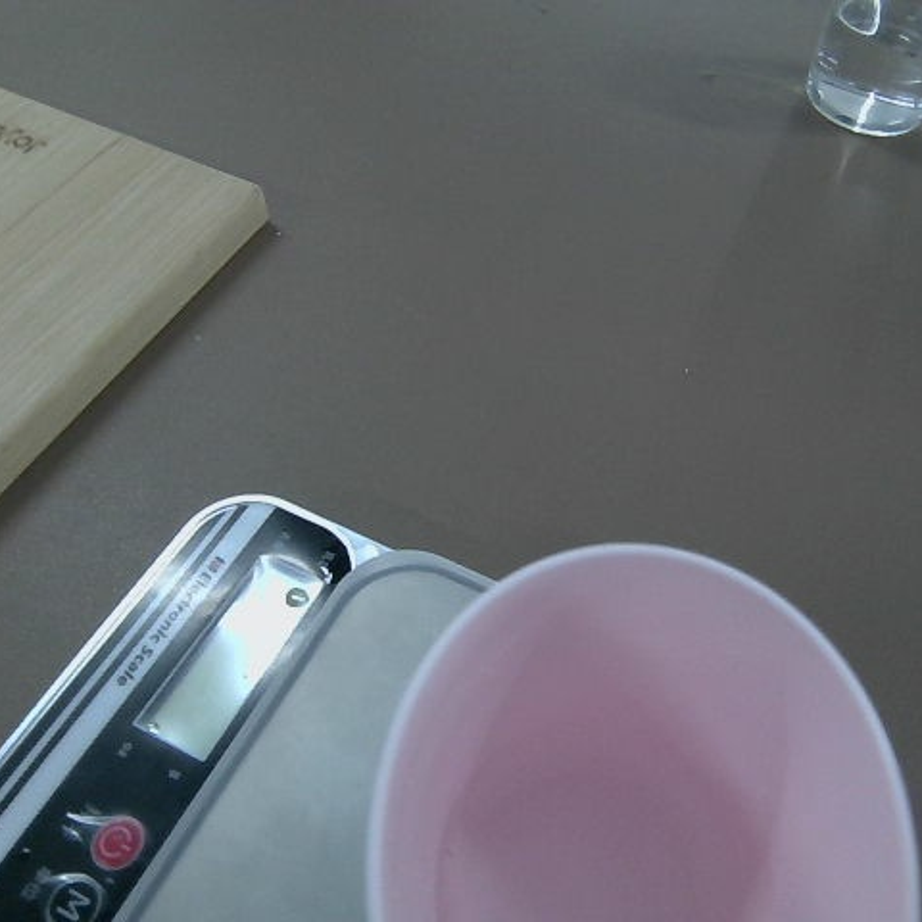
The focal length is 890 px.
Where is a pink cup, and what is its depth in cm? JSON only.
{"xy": [629, 740], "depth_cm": 17.1}
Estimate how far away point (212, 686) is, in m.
0.225
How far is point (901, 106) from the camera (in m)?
0.413
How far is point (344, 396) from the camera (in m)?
0.308
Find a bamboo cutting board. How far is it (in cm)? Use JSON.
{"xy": [73, 231], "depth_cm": 32.0}
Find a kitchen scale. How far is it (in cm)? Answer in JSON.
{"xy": [189, 773], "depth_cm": 21.3}
